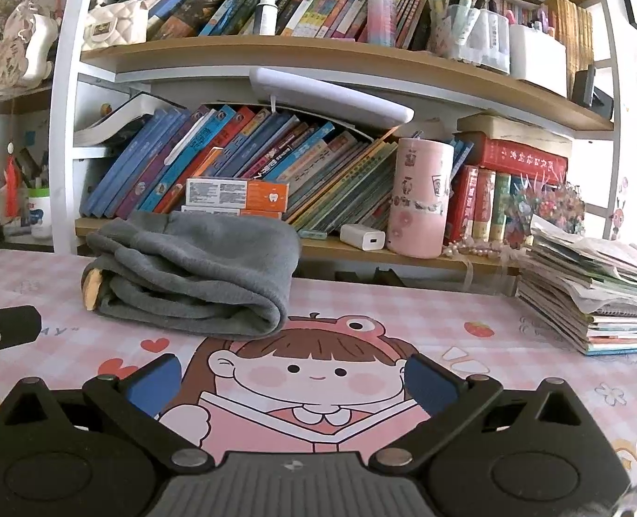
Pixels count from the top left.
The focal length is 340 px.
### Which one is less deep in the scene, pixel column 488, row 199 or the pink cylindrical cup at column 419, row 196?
The pink cylindrical cup at column 419, row 196

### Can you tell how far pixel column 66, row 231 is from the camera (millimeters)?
Approximately 449mm

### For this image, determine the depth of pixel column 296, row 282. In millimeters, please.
Approximately 452mm

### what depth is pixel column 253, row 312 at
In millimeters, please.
Approximately 286mm

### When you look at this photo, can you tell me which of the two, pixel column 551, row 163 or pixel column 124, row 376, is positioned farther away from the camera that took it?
Pixel column 551, row 163

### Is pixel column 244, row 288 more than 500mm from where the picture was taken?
No

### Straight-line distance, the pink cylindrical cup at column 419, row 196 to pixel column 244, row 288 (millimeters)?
Approximately 290mm

